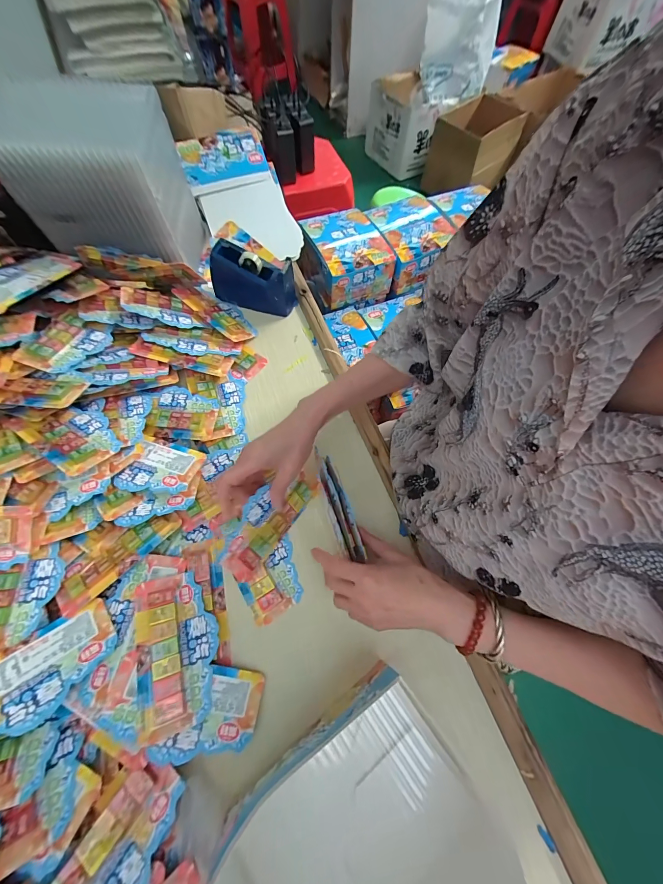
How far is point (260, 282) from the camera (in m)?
0.52
